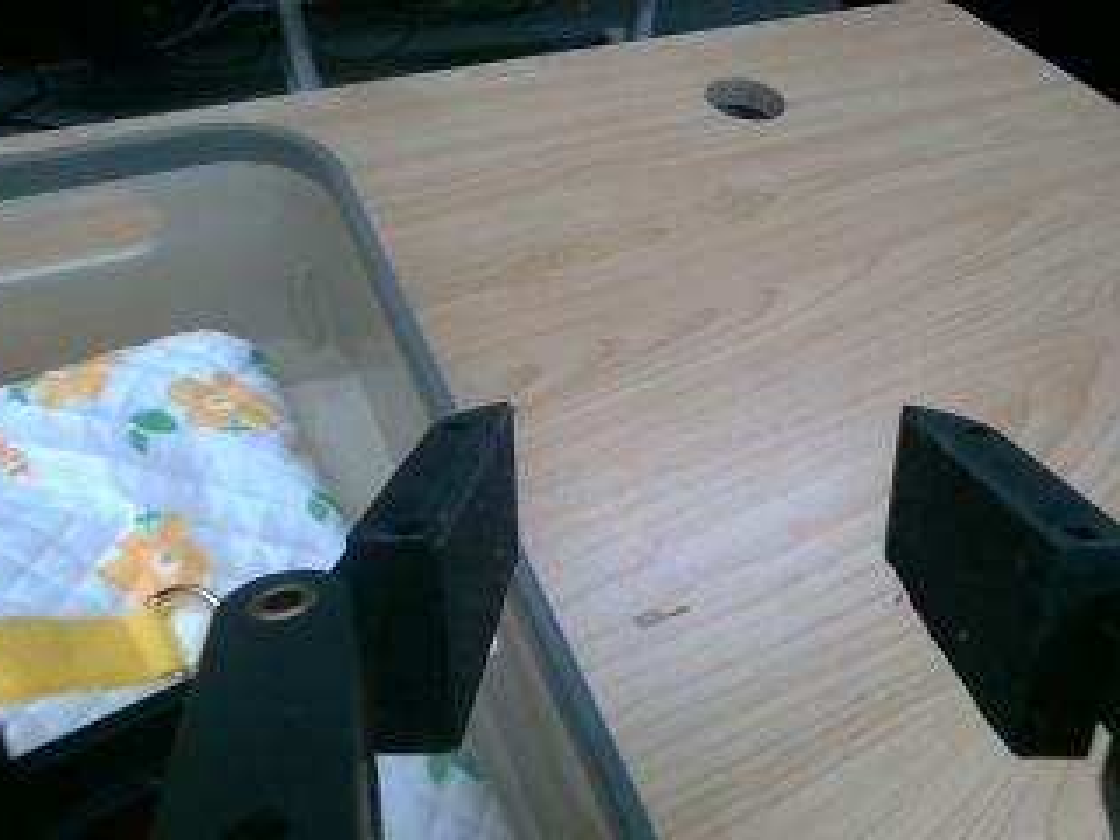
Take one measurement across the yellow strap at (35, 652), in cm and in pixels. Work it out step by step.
Physical size ≈ 1.8 cm
Opposite edges: (32, 617), (41, 697)
Apparent size = √((41 − 32)² + (697 − 617)²) = 81 px
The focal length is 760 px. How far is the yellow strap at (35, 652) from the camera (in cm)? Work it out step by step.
Depth = focal length × physical size ÷ apparent size = 760 × 1.8 ÷ 81 = 16.9 cm
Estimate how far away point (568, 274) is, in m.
0.341
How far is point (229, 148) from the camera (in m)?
0.236
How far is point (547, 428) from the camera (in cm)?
28.6
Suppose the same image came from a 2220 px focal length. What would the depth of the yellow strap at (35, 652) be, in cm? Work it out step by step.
Depth = focal length × physical size ÷ apparent size = 2220 × 1.8 ÷ 81 = 49.3 cm
